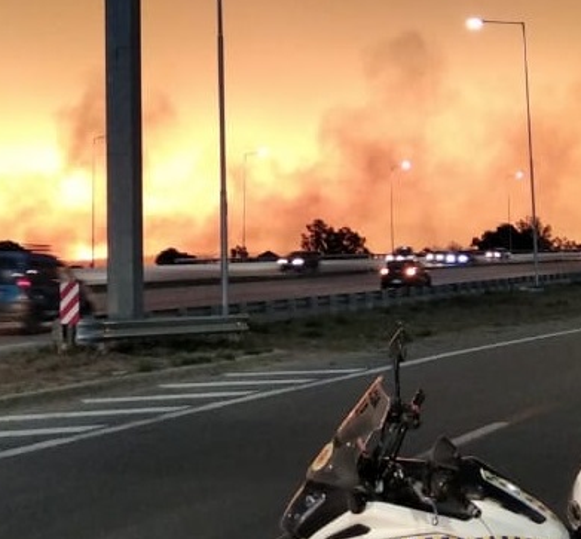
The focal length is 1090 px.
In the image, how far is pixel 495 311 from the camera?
35.4 meters

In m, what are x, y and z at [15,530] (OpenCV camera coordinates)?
(-1.87, 1.78, 7.44)

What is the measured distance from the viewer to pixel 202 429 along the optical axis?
11.6 meters

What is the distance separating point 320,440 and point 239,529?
3544 mm

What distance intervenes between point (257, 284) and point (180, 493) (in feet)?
163

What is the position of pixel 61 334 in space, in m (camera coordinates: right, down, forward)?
(-4.04, 1.16, 19.28)

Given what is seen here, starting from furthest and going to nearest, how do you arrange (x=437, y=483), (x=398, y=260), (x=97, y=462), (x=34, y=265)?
(x=398, y=260)
(x=34, y=265)
(x=97, y=462)
(x=437, y=483)

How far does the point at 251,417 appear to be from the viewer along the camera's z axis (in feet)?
40.8

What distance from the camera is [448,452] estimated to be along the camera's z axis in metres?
3.52

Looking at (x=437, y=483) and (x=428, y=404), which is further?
(x=428, y=404)

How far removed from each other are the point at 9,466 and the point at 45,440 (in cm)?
141

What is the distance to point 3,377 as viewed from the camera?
639 inches

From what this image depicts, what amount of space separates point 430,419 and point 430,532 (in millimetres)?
8693

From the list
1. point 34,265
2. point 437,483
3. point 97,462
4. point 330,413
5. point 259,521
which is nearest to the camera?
point 437,483

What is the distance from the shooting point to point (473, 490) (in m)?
3.57

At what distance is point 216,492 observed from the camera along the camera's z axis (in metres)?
8.46

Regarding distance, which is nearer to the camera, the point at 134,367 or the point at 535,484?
the point at 535,484

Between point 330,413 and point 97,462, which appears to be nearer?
point 97,462

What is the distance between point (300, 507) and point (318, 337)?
68.5 ft

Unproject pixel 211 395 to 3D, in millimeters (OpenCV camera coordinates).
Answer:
(-1053, 1692, 14587)

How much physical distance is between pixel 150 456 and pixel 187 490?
1626 millimetres

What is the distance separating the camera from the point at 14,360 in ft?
61.0

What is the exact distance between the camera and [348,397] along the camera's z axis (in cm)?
1419
